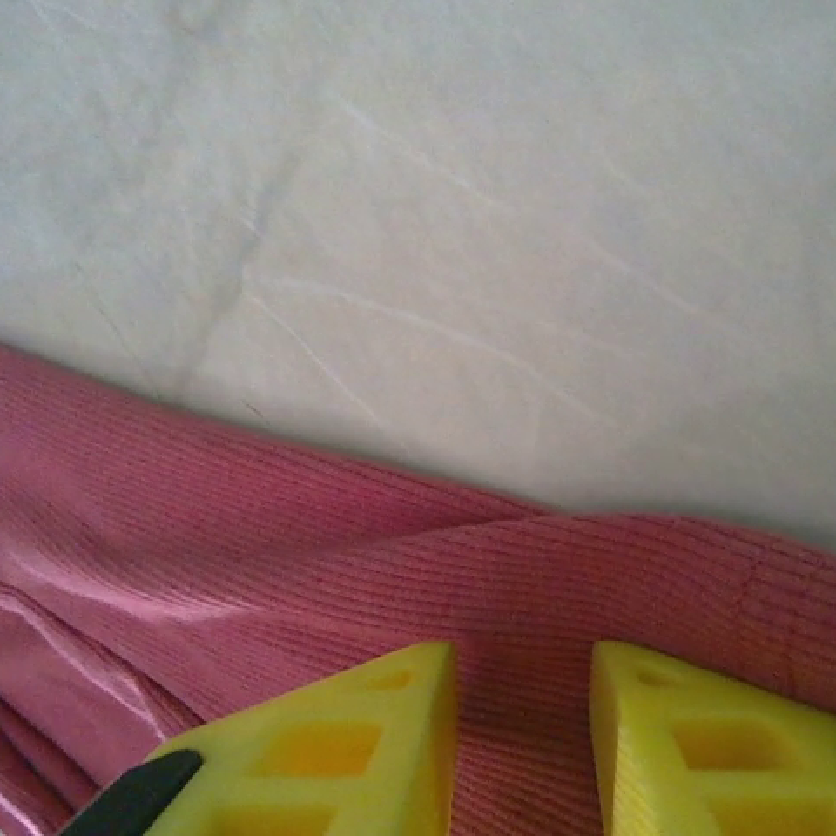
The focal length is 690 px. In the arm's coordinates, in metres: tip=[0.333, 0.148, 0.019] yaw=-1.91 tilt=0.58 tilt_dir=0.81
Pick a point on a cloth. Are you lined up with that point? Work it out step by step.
Cloth: pixel (175, 566)
Where the gripper would land: (533, 668)
Error right in the image ≈ -0.079 m
Error up in the image ≈ -0.001 m
Image right, in the arm's axes = (cos(yaw), sin(yaw)) = (cos(-1.91), sin(-1.91)) = (-0.333, -0.943)
Image up, in the arm's axes = (-sin(yaw), cos(yaw)) = (0.943, -0.333)
Move = error right × image right + error up × image up = -0.079 × (-0.333, -0.943) + (-0.001) × (0.943, -0.333) = (0.025, 0.075) m
Goal = tip + move = (0.333, 0.148) + (0.025, 0.075) = (0.358, 0.223) m
Distance to move = √(0.025² + 0.075²) = 0.079 m
Lined up (within 0.02 m)? 0.079 ≥ 0.02, so no
